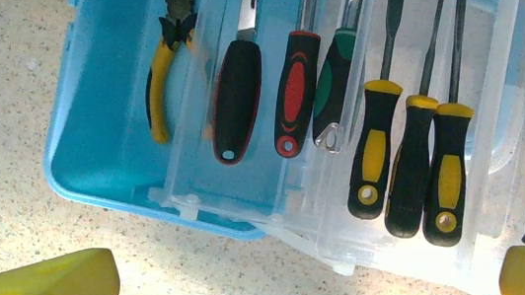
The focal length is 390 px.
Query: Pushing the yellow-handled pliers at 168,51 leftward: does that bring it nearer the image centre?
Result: no
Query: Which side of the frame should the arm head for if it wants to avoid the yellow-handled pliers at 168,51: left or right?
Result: right
